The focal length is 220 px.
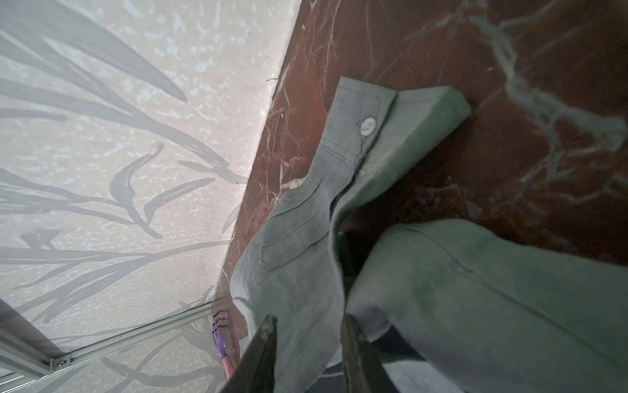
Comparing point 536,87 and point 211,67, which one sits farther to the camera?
point 211,67

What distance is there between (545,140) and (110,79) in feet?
1.091

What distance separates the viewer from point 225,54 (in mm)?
247

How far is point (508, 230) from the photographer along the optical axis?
102mm

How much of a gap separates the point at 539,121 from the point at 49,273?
1.996 feet

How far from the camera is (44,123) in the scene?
0.222 metres

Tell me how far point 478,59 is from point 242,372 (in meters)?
0.154

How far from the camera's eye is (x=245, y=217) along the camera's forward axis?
38.3 centimetres

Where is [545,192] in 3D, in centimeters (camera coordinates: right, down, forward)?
(10.0, -0.2, 9.1)

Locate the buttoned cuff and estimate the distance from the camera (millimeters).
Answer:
[366, 125], 144 millimeters

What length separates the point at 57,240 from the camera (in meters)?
0.326

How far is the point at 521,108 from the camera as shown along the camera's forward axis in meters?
0.095

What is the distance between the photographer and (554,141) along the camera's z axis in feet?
0.290

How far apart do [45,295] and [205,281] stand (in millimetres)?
316

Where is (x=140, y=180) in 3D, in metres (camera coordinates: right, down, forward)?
(-0.237, -0.023, 0.317)

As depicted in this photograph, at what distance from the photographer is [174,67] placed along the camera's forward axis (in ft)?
0.773

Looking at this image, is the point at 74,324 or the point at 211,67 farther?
the point at 74,324
